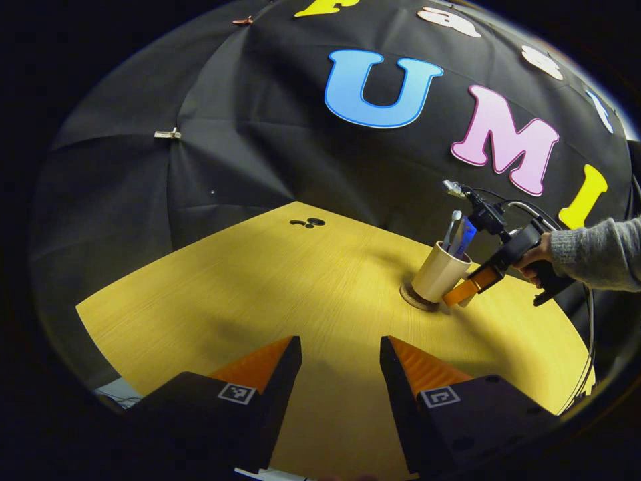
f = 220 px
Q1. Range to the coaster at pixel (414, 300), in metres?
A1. 0.363m

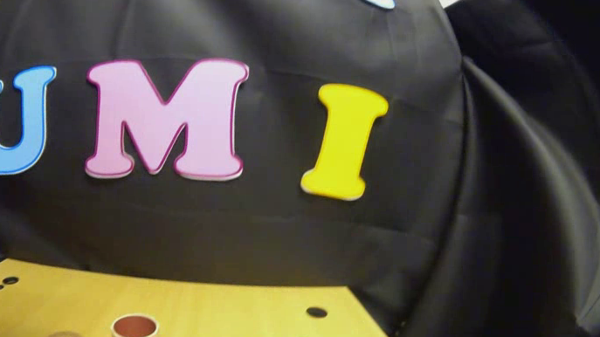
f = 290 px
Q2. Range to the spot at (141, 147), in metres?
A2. 0.529m

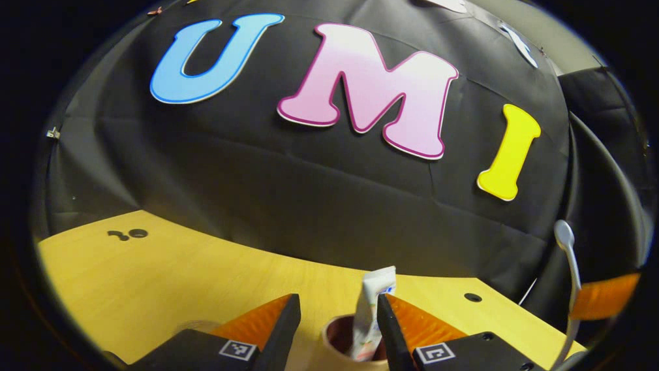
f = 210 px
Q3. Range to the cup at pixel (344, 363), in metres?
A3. 0.109m

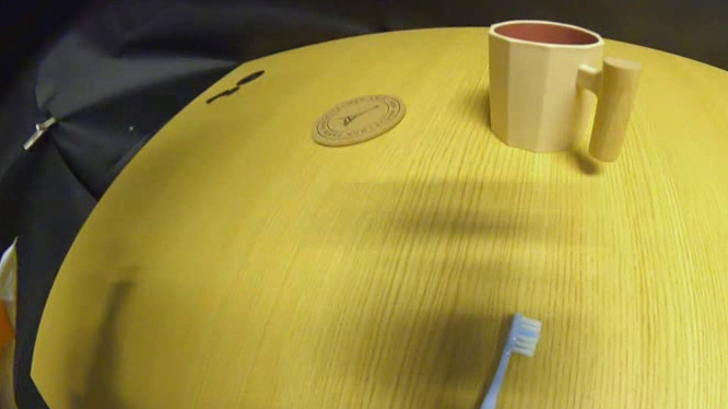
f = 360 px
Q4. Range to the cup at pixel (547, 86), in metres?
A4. 0.194m

